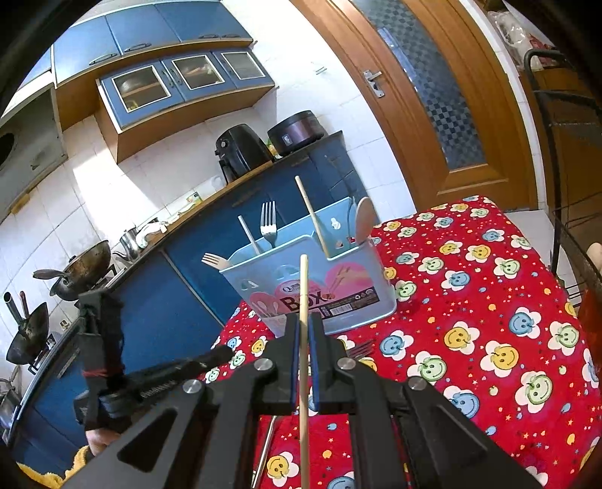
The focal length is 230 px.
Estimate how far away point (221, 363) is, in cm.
21.5
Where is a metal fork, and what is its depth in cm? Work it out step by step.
Position in the image: (268, 222)
Edge pixels: (266, 202), (270, 243)
Size in the image = √((270 − 266)² + (243 − 202)²) = 41 px
Actual size ≈ 5.9 cm
Depth = focal length × actual size / size in the image = 230 × 5.9 / 41 = 33.1 cm
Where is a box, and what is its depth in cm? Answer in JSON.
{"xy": [331, 301], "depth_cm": 27.2}
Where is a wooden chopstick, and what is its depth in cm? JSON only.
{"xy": [313, 218], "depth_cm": 28.1}
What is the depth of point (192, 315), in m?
0.669
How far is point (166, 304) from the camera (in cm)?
61.4
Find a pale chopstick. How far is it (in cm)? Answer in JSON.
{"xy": [249, 235], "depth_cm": 32.4}
